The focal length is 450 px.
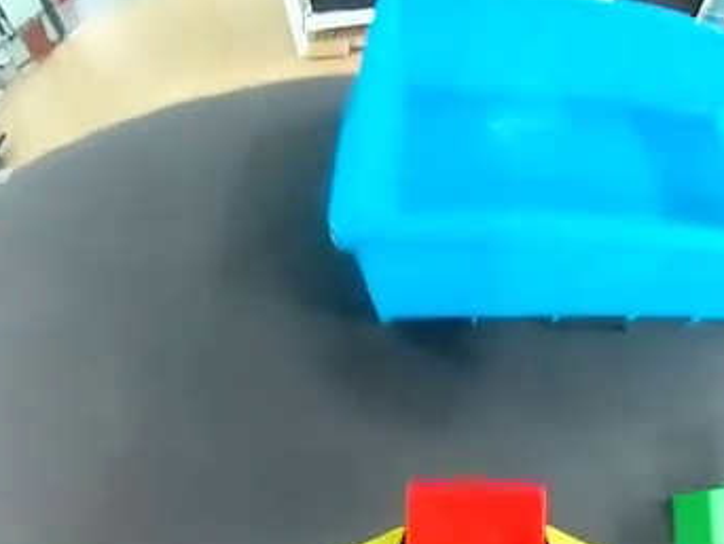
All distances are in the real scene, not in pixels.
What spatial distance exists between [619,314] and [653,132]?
13.6 cm

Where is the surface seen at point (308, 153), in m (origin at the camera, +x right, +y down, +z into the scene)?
(-0.033, -0.068, 0.250)

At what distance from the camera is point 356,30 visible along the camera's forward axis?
156.3 centimetres

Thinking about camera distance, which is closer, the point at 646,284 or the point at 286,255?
the point at 646,284

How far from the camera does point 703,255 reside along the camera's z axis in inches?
4.51

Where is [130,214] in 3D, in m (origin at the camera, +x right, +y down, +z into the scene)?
(-0.150, -0.043, 0.259)

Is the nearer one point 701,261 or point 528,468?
point 701,261

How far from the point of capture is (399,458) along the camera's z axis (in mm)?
157

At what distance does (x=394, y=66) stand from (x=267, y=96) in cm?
11.5

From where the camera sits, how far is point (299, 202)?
0.231 meters

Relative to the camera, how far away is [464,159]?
0.220 m

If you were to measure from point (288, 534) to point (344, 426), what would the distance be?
49 millimetres

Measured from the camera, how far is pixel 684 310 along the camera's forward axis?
0.153 m

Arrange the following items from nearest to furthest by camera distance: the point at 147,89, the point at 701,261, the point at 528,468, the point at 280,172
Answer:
1. the point at 701,261
2. the point at 528,468
3. the point at 280,172
4. the point at 147,89

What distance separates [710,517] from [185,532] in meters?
0.205

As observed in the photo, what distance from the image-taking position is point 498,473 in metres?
0.147

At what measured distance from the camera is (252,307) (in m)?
0.201

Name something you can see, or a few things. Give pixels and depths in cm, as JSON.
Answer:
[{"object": "green cube", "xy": [722, 521], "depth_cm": 9.5}, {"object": "blue box", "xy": [591, 272], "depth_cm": 13.5}]
